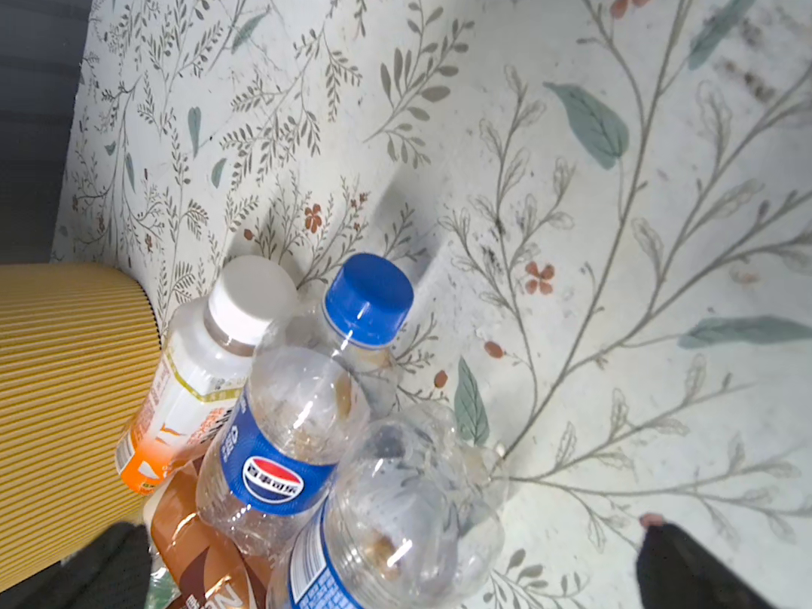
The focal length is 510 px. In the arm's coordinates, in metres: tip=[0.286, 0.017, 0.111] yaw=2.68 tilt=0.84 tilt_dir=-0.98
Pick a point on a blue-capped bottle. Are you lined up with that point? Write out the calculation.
Blue-capped bottle: at (323, 374)
Spot straight below the gripper: (602, 404)
Offset right in the image ≈ -0.089 m
Offset up in the image ≈ 0.001 m
Image right, in the arm's axes = (cos(yaw), sin(yaw)) = (cos(2.68), sin(2.68)) = (-0.895, 0.445)
Image up, in the arm's axes = (-sin(yaw), cos(yaw)) = (-0.445, -0.895)
Move = offset right · image right + offset up · image up = -0.089 · (-0.895, 0.445) + 0.001 · (-0.445, -0.895) = (0.079, -0.041) m
Goal = tip + move = (0.286, 0.017) + (0.079, -0.041) = (0.365, -0.024) m
Distance to move = √(0.079² + (-0.041)²) = 0.089 m
Lined up (within 0.02 m)? 0.089 ≥ 0.02, so no
